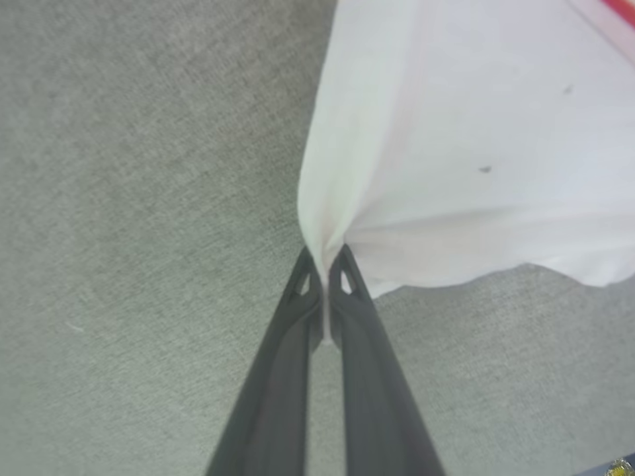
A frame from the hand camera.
The surface at x=57, y=410 is more remote from the camera than the surface at x=234, y=363 by 3 cm.
The estimated depth of the surface at x=151, y=422 from the camera is 16 cm.
Between the surface at x=251, y=235 and the surface at x=532, y=192, the one that comes first in depth is the surface at x=532, y=192.
The depth of the surface at x=49, y=223 is 12 cm.
Relative to the camera, the surface at x=503, y=416 sits at a depth of 14 cm.
The Euclidean distance from the surface at x=49, y=223 to the surface at x=57, y=410 measures 10 cm.
